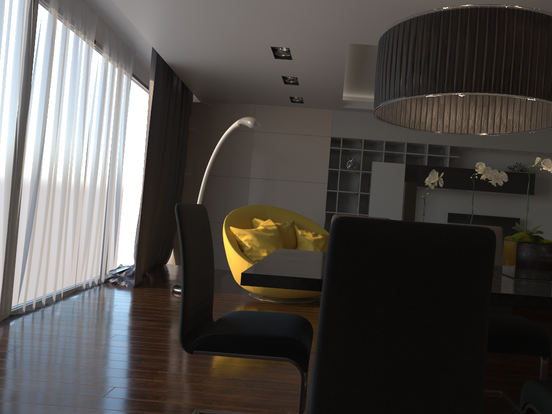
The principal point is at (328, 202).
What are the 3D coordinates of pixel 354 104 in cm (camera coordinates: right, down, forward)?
(39, -141, 684)

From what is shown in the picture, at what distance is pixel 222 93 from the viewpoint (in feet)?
21.5

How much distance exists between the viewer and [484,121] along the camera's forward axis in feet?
6.82

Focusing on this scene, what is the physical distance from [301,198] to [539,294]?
5621mm

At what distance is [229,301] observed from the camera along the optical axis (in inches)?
189

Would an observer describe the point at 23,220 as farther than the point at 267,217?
No

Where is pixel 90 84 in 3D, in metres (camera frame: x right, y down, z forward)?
(-2.27, -1.13, 4.54)

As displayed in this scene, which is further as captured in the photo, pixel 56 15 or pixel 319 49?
pixel 319 49

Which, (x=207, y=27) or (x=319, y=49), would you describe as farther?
(x=319, y=49)

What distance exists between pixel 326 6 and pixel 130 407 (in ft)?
9.52

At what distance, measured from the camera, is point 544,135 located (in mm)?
7020

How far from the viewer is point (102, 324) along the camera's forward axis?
11.8 ft

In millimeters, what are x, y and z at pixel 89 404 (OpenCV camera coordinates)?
(-1108, 937, 2202)

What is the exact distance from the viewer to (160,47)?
4763 mm

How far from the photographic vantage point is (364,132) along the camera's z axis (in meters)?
7.05

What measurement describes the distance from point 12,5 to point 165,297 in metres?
2.81

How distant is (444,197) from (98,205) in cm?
487

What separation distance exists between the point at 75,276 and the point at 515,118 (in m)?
4.24

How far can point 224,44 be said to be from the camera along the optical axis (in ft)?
14.9

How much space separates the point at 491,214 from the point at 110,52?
18.6 ft

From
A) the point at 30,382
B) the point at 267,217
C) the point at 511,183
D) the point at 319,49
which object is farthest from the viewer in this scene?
the point at 511,183

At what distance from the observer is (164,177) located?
6.08 meters

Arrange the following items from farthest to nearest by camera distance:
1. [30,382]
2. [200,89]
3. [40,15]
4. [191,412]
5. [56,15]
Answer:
[200,89] → [56,15] → [40,15] → [30,382] → [191,412]
